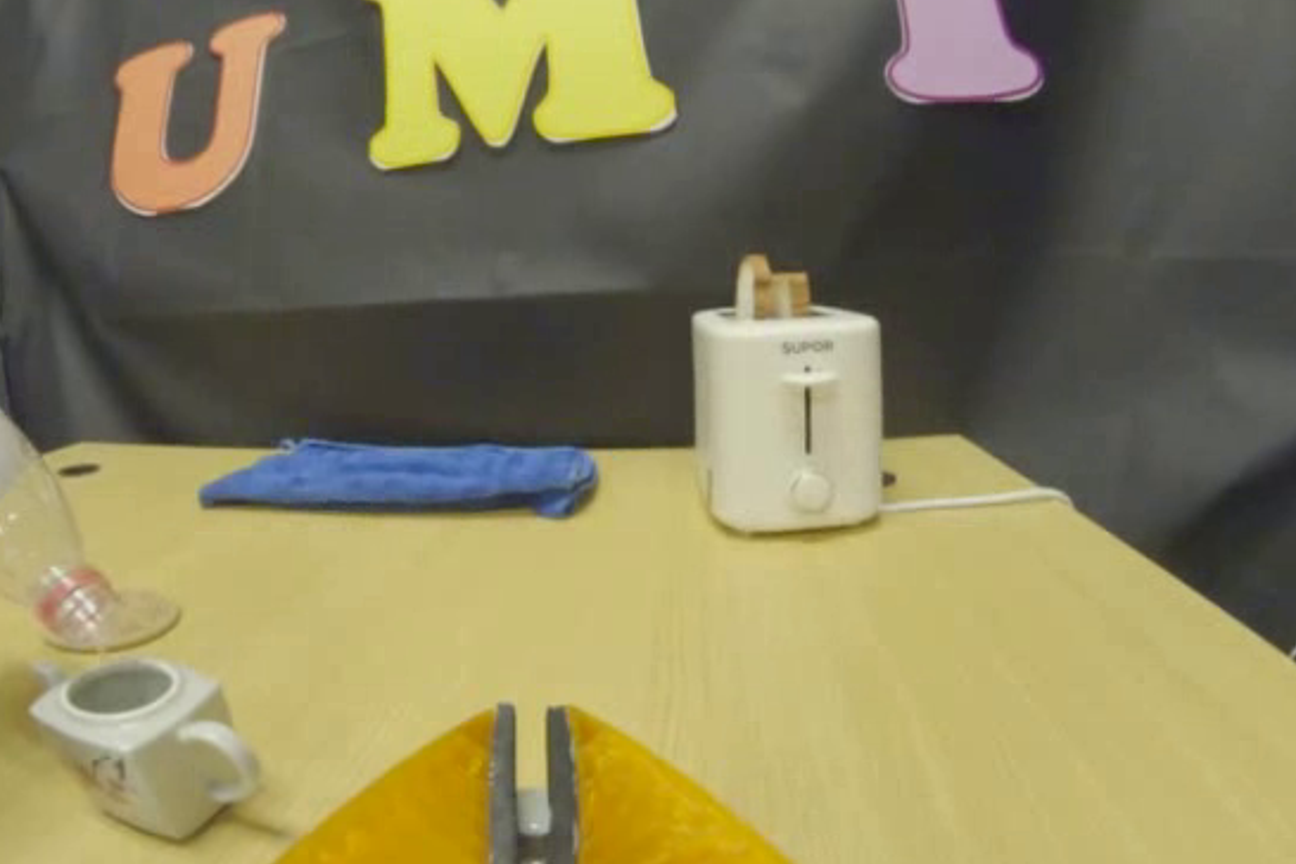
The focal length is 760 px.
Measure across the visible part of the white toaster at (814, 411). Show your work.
Real size ≈ 12.9 cm
Endpoints: (697, 416), (880, 409)
Size in pixels = sqrt((880 - 697)^2 + (416 - 409)^2) = 183 px
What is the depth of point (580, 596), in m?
0.439
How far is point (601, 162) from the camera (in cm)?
73.2
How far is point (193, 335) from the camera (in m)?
0.903
